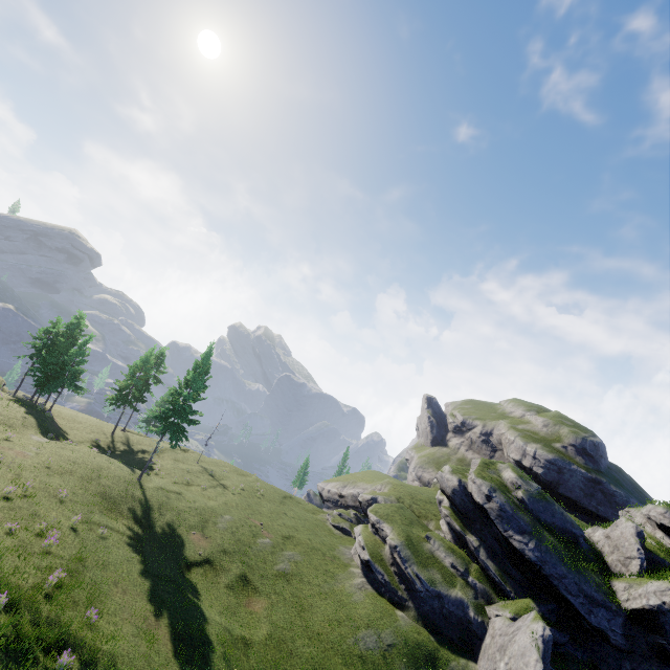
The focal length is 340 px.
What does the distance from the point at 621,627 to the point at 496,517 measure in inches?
396

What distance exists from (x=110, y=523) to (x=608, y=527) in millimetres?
46001

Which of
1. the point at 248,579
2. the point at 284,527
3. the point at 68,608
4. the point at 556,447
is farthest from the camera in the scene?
the point at 556,447

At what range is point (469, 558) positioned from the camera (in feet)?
109

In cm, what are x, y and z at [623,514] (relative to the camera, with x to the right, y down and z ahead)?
(3234, 2013, 3756)

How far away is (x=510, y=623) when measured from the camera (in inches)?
1023

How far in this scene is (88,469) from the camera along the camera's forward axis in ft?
98.1

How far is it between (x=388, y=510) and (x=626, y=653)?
21044mm

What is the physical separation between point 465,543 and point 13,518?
36.9 m

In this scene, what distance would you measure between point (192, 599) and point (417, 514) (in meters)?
29.2

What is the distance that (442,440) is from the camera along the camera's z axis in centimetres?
7125

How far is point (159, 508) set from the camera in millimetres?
30828

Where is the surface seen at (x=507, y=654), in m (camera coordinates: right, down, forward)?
(12.12, 22.51, 23.58)

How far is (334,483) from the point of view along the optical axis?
5759 cm

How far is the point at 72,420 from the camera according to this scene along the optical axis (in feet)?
151

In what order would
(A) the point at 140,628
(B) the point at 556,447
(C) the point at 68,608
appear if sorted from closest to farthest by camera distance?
(C) the point at 68,608, (A) the point at 140,628, (B) the point at 556,447

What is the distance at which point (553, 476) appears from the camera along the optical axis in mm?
49500

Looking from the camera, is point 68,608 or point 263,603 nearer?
point 68,608

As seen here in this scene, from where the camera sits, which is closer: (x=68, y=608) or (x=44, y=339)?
(x=68, y=608)

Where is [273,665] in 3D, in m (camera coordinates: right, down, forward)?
(-4.00, 21.57, 21.88)

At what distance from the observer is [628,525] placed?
3034cm

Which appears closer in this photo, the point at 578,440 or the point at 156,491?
the point at 156,491

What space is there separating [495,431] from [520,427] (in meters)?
4.34
